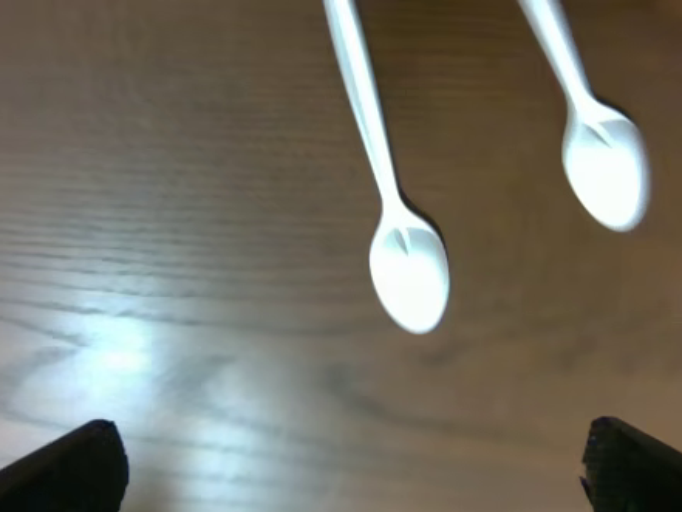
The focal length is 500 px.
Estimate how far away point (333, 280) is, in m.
0.245
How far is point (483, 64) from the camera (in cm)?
22.0
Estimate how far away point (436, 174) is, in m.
0.233
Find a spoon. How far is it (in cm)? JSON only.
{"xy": [605, 164], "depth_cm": 23.9}
